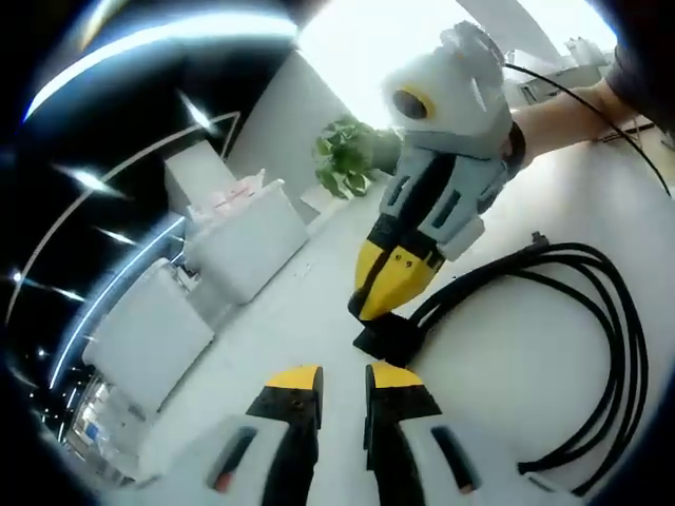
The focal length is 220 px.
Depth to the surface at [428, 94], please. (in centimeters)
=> 8.4cm
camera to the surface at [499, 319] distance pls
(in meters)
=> 0.111m
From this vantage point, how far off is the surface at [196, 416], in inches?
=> 8.9in
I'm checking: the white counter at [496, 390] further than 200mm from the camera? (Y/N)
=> N
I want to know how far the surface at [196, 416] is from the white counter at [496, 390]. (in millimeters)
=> 398mm
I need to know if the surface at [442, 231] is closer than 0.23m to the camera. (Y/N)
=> Y
